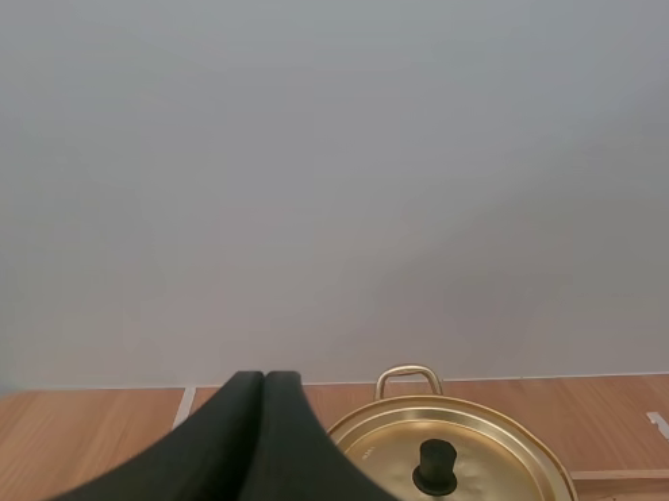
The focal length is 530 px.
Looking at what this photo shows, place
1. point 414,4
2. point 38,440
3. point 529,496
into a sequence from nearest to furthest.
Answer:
1. point 529,496
2. point 414,4
3. point 38,440

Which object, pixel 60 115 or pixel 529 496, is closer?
pixel 529 496

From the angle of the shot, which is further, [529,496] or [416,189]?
[416,189]

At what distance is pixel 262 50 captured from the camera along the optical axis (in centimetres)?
40.3

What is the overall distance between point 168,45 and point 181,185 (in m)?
0.114

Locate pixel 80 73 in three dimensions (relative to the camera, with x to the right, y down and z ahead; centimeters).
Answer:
(-20.0, -13.9, 40.9)

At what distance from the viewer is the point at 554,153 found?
0.443 m

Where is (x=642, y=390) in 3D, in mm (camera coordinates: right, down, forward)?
(310, 142, 528)

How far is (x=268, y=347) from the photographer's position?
530mm

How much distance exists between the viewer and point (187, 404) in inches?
20.65

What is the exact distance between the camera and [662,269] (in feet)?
1.625

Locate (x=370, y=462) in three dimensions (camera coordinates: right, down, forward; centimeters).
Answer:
(2.5, 14.4, 35.4)

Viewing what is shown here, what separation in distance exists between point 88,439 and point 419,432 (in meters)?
0.310

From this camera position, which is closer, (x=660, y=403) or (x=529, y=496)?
(x=529, y=496)

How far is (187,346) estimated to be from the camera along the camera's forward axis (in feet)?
1.736

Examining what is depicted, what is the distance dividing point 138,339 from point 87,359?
6.3 cm

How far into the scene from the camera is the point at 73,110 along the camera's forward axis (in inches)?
16.60

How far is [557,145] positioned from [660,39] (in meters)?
0.102

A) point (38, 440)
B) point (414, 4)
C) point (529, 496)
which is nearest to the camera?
point (529, 496)

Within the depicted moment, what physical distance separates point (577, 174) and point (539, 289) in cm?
11.5

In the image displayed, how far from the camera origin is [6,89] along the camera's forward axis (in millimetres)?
413

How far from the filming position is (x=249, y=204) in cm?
46.2

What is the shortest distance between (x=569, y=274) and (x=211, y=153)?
1.133 feet
